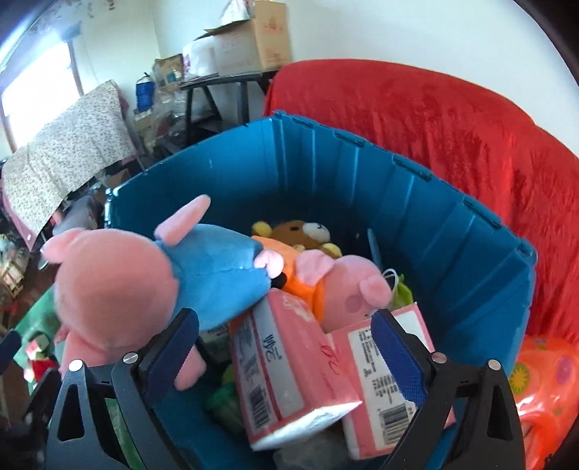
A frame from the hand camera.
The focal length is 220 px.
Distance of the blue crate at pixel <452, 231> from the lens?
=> The camera is 23.9 cm from the blue crate at pixel <452, 231>.
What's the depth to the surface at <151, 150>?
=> Roughly 138.8 cm.
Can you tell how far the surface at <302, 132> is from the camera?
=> Depth: 39.4 cm.
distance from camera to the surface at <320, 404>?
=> 10.0 cm or so.
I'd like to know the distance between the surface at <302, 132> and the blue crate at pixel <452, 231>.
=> About 31.8 cm, straight-line.
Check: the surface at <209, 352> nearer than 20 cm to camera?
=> No.
